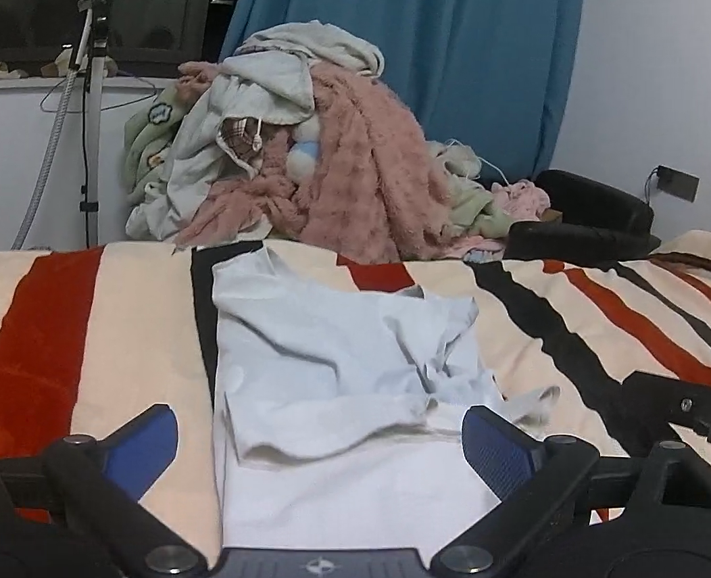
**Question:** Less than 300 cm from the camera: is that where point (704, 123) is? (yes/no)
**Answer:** yes

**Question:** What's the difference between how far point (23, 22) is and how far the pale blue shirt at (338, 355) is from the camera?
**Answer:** approximately 80.3 cm

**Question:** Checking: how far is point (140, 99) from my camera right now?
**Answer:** approximately 139.4 cm

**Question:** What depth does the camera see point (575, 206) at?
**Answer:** approximately 183.0 cm

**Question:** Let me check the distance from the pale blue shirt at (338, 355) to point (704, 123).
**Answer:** approximately 167.9 cm

